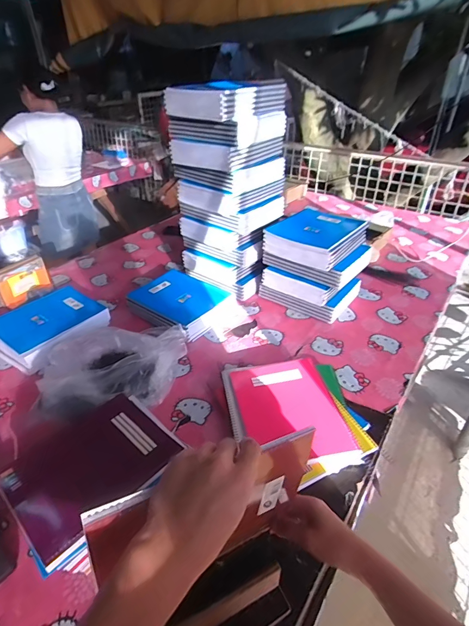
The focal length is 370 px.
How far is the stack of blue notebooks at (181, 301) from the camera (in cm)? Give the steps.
Endpoints: (138, 288), (219, 327)
Physical size ≈ 27.3 cm
Apparent size = √((219 - 138)² + (327 - 288)²) = 90 px
Depth = focal length × physical size / apparent size = 370 × 27.3 / 90 = 112.2 cm
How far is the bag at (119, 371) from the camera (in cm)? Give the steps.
Endpoints: (41, 374), (186, 352)
Physical size ≈ 33.9 cm
Apparent size = √((186 - 41)² + (374 - 352)²) = 147 px
Depth = focal length × physical size / apparent size = 370 × 33.9 / 147 = 85.3 cm
